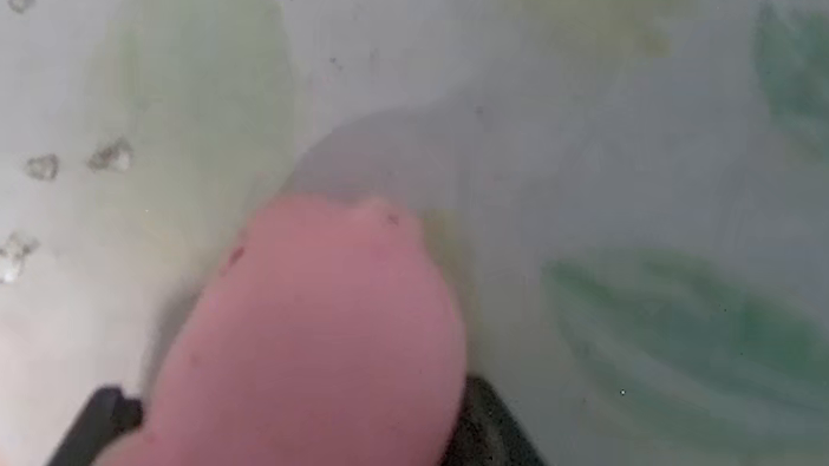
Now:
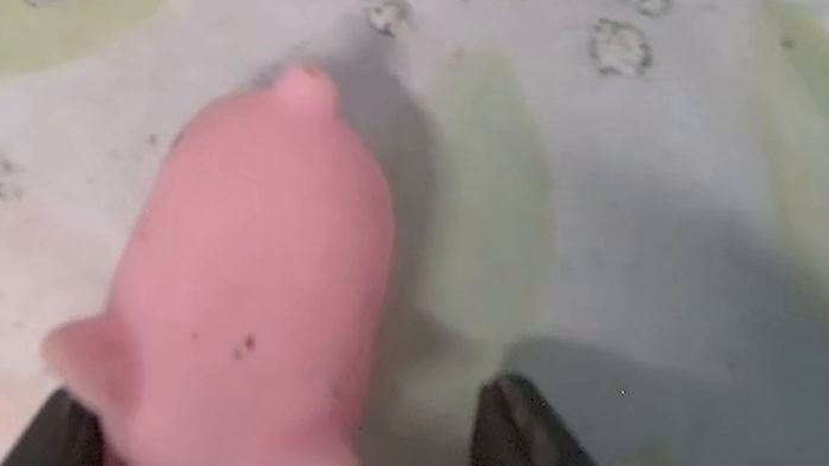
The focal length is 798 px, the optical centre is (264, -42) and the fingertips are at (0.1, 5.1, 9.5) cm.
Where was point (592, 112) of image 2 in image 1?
out of view
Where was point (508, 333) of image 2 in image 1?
[276, 163]
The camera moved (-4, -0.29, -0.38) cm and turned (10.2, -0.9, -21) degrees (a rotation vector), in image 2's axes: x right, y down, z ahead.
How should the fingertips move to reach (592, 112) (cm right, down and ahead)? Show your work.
In image 1: out of view, so can't triangulate
Estimated depth ≈ 10.6 cm
Right of the camera ≈ 4.4 cm
Down from the camera ≈ 1.9 cm
Offset = (right, down, depth) - fingertips = (4.4, 1.9, 10.6) - (0.1, 5.1, 9.5) = (4.3, -3.2, 1.1) cm
Between the fingers? no
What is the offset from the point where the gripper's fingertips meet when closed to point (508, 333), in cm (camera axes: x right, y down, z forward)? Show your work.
In image 1: (276, 163)
Lens distortion: small
Corrected for the turn = (276, 163) rotated by (-10.2, 0.9, 21) degrees = (184, 312)
Parallax in x = 184 - 508 = -324 px
Pixels from centre = 184 - 264 = -80 px
Depth = (focal length × move right - pixels from centre × move ahead) / parallax = (798 × (-4) - (-80) × (-0.38)) / (-324) = (-3192 - 30.4) / (-324) = -3222.4 / (-324) = 9.9 cm
Right of the camera ≈ 3.0 cm
Down from the camera ≈ 4.3 cm
Offset = (right, down, depth) - fingertips = (3.0, 4.3, 9.9) - (0.1, 5.1, 9.5) = (2.9, -0.8, 0.4) cm
Between the fingers? maybe
